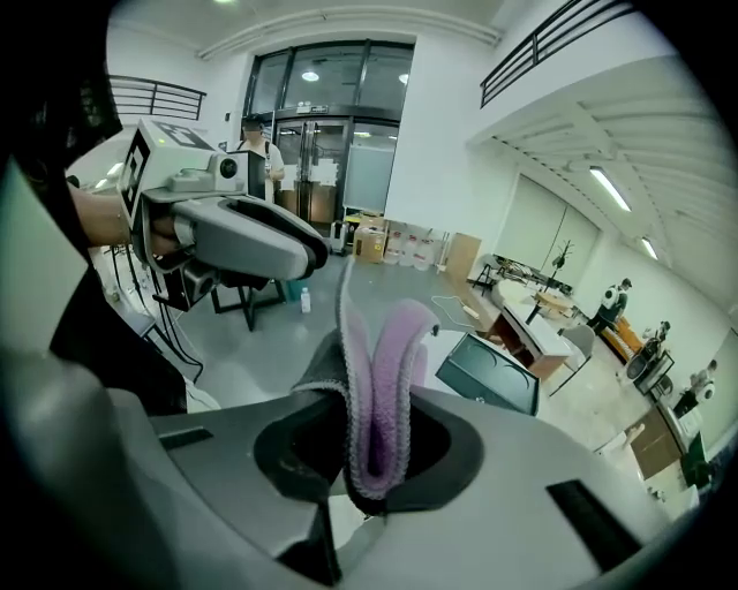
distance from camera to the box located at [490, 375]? Maybe 35 centimeters.
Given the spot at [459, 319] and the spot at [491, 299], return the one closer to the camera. It's the spot at [459, 319].
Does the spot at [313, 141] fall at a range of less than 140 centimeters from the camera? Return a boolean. False
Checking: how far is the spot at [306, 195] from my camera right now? The depth is 325 centimeters.
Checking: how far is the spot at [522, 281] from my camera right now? 316 centimeters from the camera.
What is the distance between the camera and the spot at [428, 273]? That's 288 centimeters.
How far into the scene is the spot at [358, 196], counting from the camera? The camera is 317 centimeters from the spot at [358, 196].
